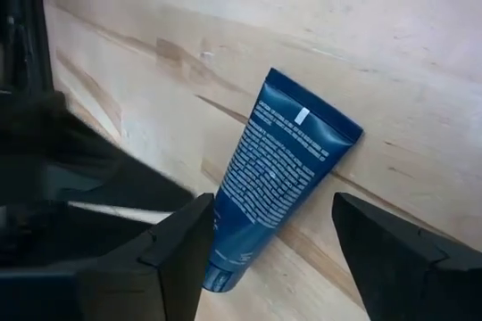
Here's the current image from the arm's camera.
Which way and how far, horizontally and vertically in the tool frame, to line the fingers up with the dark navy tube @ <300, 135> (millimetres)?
The gripper should go 7 millimetres to the right and 26 millimetres up.

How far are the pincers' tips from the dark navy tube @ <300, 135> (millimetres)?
My estimate: 28 millimetres.

